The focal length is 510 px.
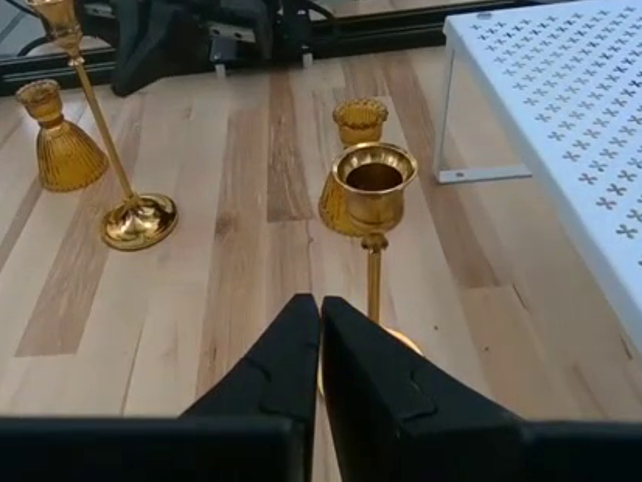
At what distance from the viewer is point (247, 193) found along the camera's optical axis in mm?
443

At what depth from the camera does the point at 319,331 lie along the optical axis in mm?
85

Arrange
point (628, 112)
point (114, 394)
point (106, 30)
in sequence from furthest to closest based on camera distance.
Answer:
point (106, 30), point (114, 394), point (628, 112)

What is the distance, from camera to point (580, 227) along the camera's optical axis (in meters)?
0.203

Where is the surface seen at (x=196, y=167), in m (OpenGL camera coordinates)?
(-0.120, 0.071, -0.476)

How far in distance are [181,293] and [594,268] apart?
0.267m

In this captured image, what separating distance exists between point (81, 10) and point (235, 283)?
287mm

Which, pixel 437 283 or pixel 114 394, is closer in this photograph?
pixel 114 394

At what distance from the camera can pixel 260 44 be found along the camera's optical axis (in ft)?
1.319

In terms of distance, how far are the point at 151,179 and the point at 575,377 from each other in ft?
1.222

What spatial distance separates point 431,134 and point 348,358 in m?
0.441

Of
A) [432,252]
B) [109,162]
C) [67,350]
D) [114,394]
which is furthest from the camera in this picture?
[109,162]

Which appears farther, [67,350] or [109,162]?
[109,162]

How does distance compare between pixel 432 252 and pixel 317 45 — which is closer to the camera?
pixel 432 252

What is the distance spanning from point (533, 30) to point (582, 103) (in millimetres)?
90

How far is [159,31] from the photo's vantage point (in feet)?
1.253

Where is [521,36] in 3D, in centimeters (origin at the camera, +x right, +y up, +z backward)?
(12.3, 12.6, -32.0)

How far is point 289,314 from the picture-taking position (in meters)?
0.092

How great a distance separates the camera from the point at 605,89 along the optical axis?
10.67 inches

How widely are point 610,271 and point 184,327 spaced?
256 mm

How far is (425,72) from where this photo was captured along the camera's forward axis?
57.7 centimetres

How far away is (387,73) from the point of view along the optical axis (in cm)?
58.1

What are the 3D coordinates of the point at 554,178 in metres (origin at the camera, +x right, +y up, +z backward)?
(0.097, 0.027, -0.221)
